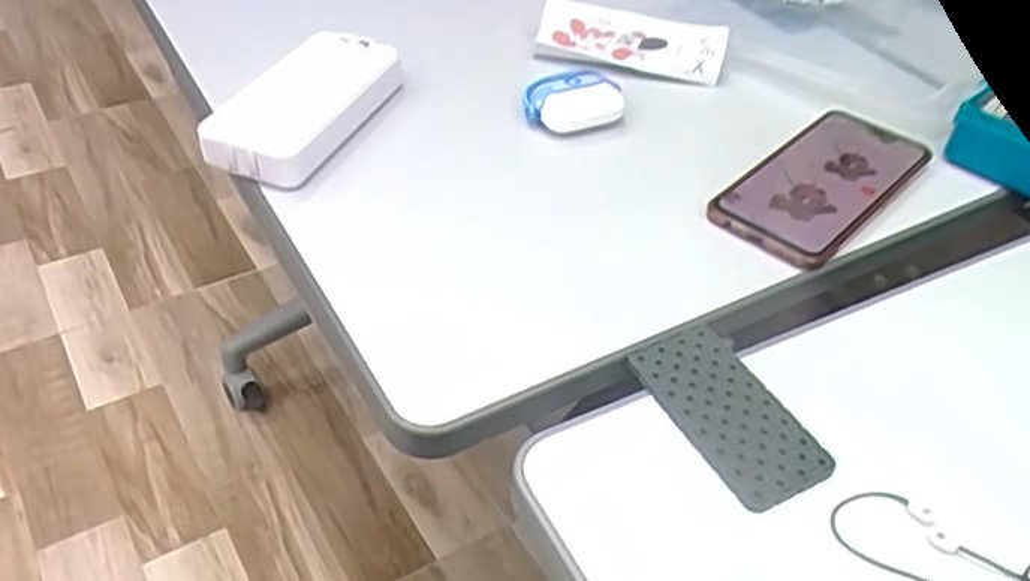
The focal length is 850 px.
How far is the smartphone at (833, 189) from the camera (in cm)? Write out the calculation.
Edge pixels: (707, 217), (931, 154)
True size parallel to the image plane ≈ 14.7 cm
Size in pixels = √((931 - 707)² + (217 - 154)²) = 233 px
Depth = focal length × true size / size in pixels = 850 × 14.7 / 233 = 53.6 cm
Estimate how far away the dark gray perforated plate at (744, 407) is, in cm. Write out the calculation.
Edge pixels: (663, 340), (798, 494)
True size parallel to the image plane ≈ 9.8 cm
Size in pixels = √((798 - 663)² + (494 - 340)²) = 205 px
Depth = focal length × true size / size in pixels = 850 × 9.8 / 205 = 40.6 cm
